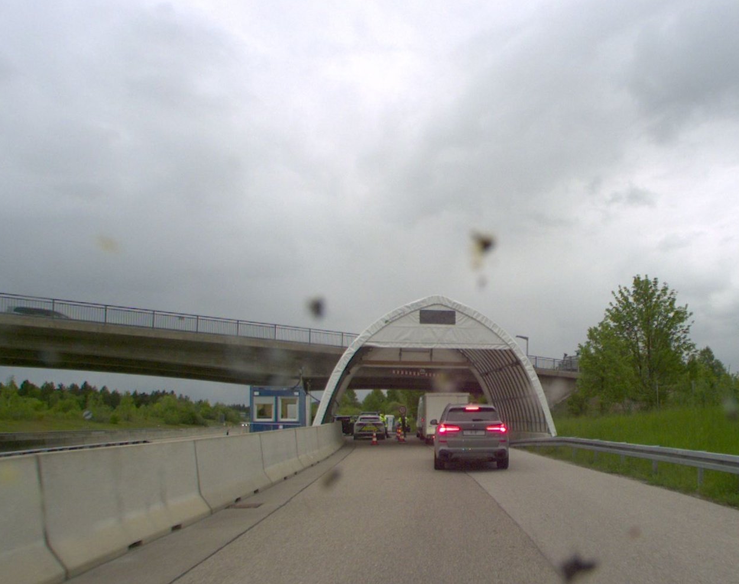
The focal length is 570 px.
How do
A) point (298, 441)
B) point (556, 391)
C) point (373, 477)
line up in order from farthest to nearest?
point (556, 391)
point (298, 441)
point (373, 477)

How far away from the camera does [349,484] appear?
38.4 feet

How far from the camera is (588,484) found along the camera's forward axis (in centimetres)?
1051

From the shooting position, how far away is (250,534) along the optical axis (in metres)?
7.13

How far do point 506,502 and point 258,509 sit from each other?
13.2 feet

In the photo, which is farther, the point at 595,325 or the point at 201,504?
the point at 595,325

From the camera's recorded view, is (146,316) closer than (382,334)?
No

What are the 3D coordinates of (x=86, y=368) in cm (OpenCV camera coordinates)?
(-2070, 604, 4708)

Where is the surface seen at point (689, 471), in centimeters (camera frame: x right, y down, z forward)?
(664, 357, 1062)

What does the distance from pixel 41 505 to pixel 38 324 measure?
3322cm

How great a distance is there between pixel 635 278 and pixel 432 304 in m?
20.9

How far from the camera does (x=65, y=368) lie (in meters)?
46.7

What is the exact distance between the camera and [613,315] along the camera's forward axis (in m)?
39.0

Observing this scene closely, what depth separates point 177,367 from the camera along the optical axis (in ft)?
147

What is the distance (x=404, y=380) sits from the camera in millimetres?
53460

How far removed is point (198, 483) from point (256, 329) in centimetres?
3222

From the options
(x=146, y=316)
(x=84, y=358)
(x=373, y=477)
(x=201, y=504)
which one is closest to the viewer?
(x=201, y=504)

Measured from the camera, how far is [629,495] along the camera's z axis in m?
8.79

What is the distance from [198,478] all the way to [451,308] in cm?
1798

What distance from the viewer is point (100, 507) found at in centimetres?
646

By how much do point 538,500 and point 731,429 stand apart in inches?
317

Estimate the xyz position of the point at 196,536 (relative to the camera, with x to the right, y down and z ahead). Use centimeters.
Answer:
(-216, 305, 732)

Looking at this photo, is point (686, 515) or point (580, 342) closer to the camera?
point (686, 515)
